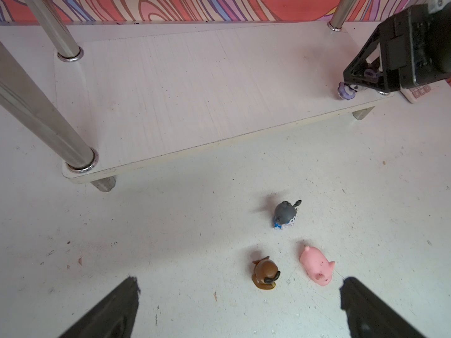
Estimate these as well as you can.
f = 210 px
fingers to the pink pig how far
[metres]
0.208 m
I'm aiming for the grey-capped figurine located at column 285, row 213: left or right from here?
right
Looking at the image, is the brown figurine located at column 266, row 273 situated on the gripper's left or right?
right
How far should I advance the hand so its fingertips are level with the grey-capped figurine located at column 285, row 213, in metres?
0.157 m
